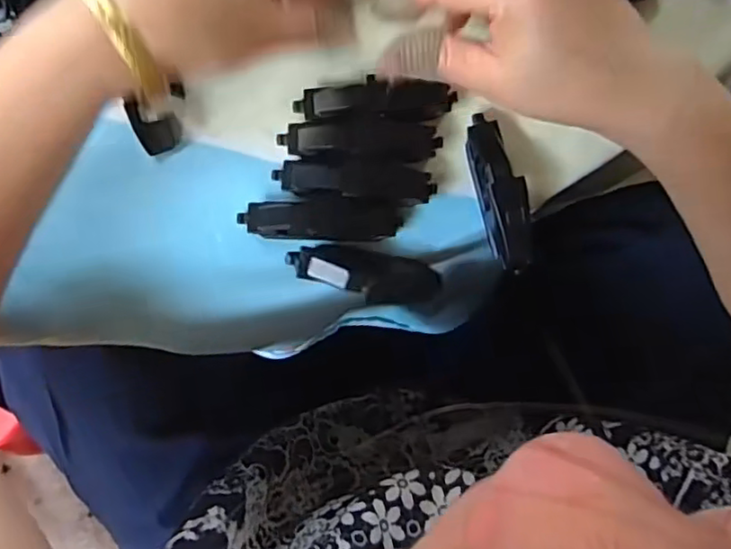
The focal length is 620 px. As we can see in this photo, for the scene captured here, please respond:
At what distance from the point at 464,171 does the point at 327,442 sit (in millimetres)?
206

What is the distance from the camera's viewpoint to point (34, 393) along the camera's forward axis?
38.3cm

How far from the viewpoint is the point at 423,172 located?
1.041 ft

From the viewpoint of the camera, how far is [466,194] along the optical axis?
32.5 cm

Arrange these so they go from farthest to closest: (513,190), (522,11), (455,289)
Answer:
1. (455,289)
2. (513,190)
3. (522,11)

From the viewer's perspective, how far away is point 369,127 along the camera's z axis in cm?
31.9

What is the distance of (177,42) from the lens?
221mm

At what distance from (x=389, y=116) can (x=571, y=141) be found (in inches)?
3.64

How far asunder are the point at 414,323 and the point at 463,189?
0.772 ft

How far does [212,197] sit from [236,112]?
46mm

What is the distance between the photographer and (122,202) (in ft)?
1.045

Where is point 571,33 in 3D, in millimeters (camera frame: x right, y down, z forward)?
(81, -94, 248)

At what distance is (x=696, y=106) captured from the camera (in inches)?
10.76

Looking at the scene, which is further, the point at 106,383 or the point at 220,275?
the point at 106,383

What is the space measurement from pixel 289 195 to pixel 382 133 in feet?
0.186

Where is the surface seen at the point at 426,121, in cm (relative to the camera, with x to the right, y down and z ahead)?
(3.1, -7.8, 32.0)

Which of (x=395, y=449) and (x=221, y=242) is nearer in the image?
(x=221, y=242)

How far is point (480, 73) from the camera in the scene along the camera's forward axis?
0.270 m

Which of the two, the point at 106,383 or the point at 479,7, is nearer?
the point at 479,7

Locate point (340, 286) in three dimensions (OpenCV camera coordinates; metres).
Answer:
(-0.012, 0.006, 0.303)

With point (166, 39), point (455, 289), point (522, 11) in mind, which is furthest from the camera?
point (455, 289)

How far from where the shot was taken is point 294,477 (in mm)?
374

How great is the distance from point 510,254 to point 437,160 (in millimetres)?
60
